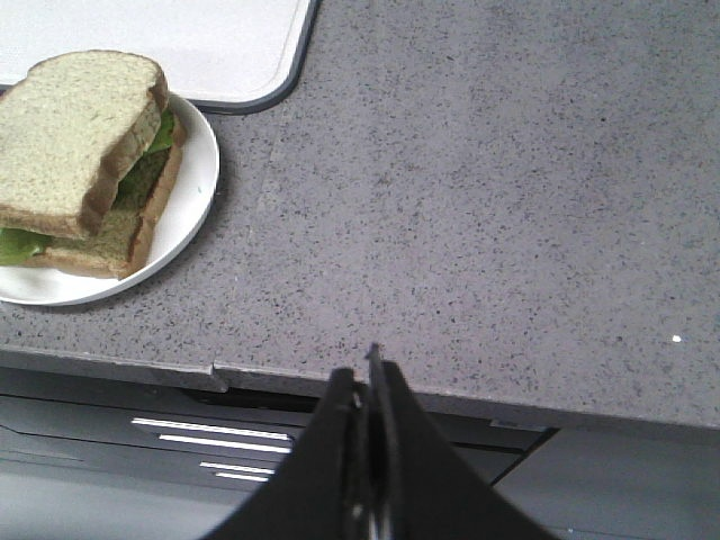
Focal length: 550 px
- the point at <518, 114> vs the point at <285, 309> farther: The point at <518, 114>.
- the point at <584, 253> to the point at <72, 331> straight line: 31.7 cm.
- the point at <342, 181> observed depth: 38.5 cm.
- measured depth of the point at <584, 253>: 34.9 cm.
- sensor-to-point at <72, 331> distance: 33.4 cm.
